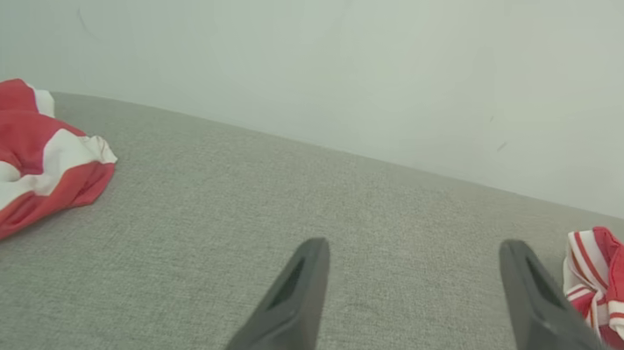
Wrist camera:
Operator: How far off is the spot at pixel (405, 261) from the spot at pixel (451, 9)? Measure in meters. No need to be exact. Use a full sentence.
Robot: Taking depth into account, the spot at pixel (451, 9) and the spot at pixel (405, 261) are 0.42 m apart.
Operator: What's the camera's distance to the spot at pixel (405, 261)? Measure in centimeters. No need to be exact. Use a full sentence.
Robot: Measured from the camera, the spot at pixel (405, 261) is 29 cm away.
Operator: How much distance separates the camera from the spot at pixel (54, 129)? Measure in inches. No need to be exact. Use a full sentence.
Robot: The camera sees the spot at pixel (54, 129) at a depth of 13 in.
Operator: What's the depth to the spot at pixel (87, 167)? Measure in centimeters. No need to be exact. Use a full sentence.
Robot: The spot at pixel (87, 167) has a depth from the camera of 31 cm.
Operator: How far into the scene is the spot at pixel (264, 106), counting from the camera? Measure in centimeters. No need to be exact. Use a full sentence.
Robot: The distance from the camera to the spot at pixel (264, 106) is 66 cm.
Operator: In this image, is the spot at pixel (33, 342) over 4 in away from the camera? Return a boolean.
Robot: true
